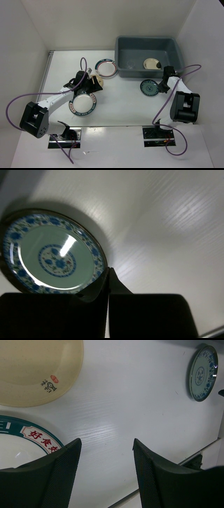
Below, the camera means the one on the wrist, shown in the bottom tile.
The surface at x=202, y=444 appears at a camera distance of 55 cm.
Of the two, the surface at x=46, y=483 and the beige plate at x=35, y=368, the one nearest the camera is the surface at x=46, y=483.
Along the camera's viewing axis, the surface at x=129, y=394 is 27 cm out.
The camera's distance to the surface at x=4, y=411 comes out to 17 cm.
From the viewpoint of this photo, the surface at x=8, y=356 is 16 cm away.
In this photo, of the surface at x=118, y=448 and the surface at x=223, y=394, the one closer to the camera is the surface at x=118, y=448.
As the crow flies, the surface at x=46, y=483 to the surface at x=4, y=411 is 15 cm.
